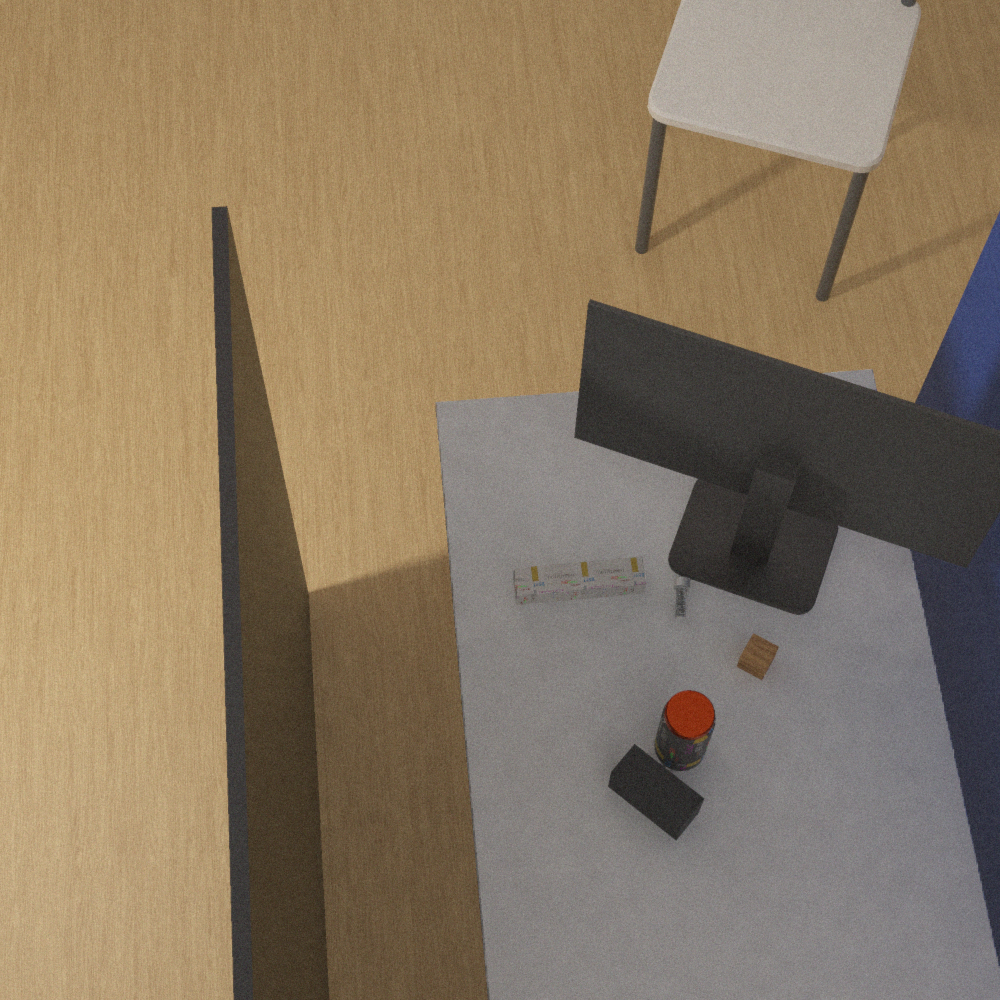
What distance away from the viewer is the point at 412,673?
3.306 metres

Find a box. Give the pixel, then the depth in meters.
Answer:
(655, 792), 2.407 meters

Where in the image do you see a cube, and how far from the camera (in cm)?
(757,656), 252.4 cm

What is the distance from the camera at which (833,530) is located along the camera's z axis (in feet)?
8.678

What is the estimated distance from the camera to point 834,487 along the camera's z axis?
2.407m

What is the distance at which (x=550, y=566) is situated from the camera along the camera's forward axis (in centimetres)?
258.7

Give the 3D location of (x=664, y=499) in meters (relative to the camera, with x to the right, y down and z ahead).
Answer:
(0.243, -0.001, 2.675)

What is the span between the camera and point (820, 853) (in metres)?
2.443

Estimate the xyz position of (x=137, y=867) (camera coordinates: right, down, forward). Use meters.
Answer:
(-0.628, 0.637, 3.142)

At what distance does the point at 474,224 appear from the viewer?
12.281ft

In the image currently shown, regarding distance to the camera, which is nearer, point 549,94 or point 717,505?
point 717,505

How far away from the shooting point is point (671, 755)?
244.0 centimetres

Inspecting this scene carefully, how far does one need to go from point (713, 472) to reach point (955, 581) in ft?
1.696

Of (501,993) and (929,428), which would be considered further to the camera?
(501,993)

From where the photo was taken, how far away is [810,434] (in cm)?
231.2

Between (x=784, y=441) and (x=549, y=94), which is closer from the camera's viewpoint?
(x=784, y=441)

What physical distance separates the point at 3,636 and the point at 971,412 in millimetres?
1782

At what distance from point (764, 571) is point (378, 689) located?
0.937m

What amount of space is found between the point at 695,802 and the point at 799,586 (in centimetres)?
38.4
